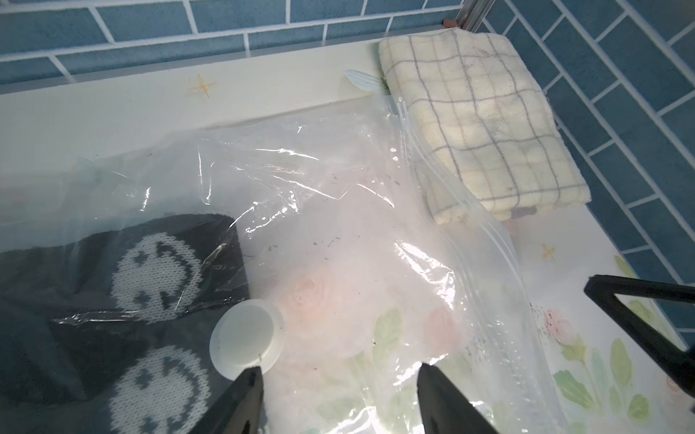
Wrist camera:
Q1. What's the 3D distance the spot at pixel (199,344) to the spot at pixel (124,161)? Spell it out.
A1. Eight inches.

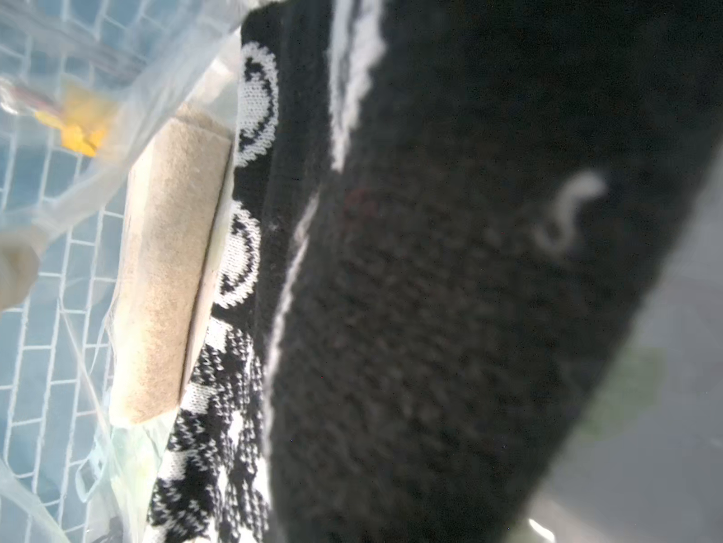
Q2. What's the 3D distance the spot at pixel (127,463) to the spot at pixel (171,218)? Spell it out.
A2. Sixteen inches.

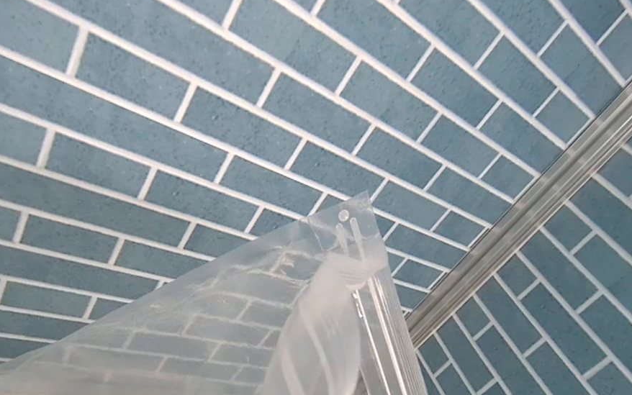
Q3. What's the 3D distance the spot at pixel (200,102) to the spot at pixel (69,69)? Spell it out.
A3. Four inches.

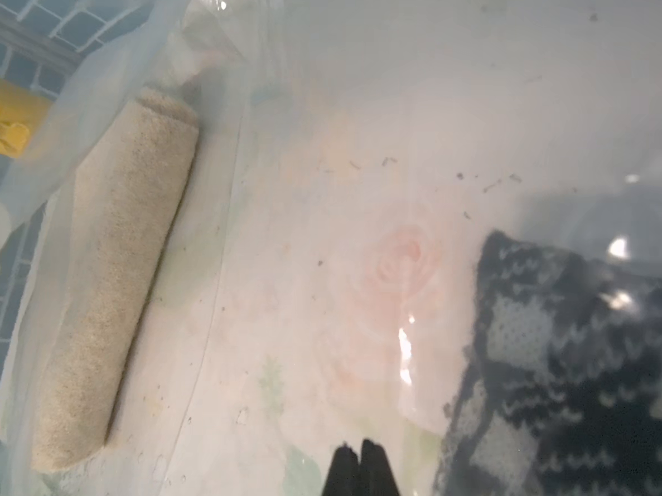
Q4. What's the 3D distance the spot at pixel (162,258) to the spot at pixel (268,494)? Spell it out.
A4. Nine inches.

